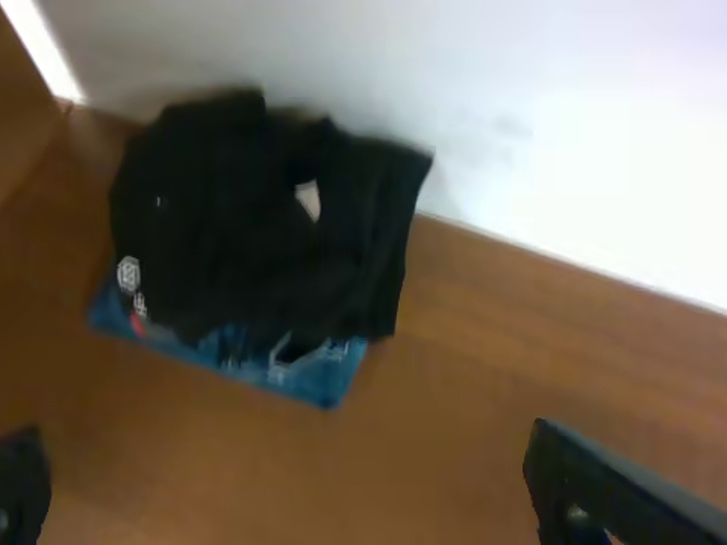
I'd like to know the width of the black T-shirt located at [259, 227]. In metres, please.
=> Somewhere near 0.28 metres.
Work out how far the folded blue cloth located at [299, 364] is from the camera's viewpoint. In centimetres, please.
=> Depth: 46 centimetres.
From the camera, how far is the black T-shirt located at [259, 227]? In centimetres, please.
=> Close to 41 centimetres.
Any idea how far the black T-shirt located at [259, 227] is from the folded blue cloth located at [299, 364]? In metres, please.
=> That's roughly 0.14 metres.
